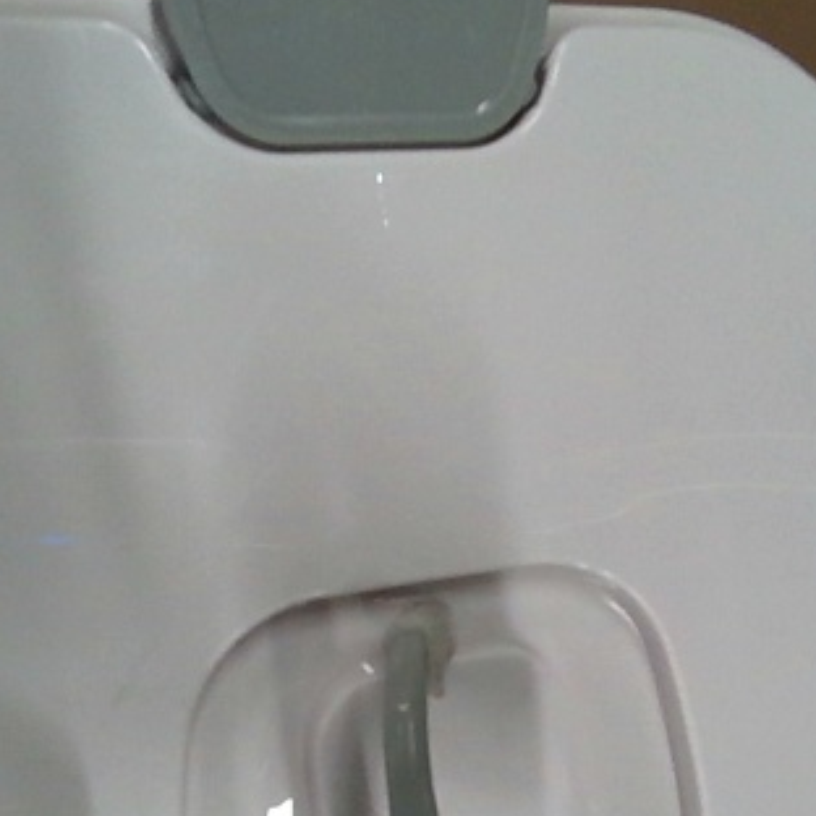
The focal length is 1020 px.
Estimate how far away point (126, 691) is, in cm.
16.4
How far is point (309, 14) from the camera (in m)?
0.159
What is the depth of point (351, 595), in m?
0.174
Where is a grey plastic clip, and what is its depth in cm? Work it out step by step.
Pixel: (351, 48)
Endpoints: (166, 50), (543, 64)
Size in pixels = √((543 - 166)² + (64 - 50)²) = 377 px
Actual size ≈ 6.2 cm
Distance = focal length × actual size / size in pixels = 1020 × 6.2 / 377 = 16.8 cm
